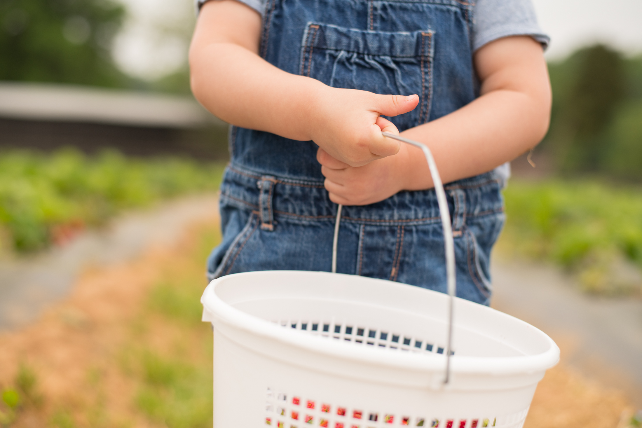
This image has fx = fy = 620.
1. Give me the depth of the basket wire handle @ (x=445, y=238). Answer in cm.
40.2 cm
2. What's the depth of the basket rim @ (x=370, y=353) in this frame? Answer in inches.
14.5 in
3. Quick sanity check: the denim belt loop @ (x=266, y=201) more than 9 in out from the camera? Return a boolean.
true
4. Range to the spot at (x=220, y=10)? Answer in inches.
22.8 in
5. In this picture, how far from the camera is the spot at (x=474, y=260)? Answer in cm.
59.1 cm
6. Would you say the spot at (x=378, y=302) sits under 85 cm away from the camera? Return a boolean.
true
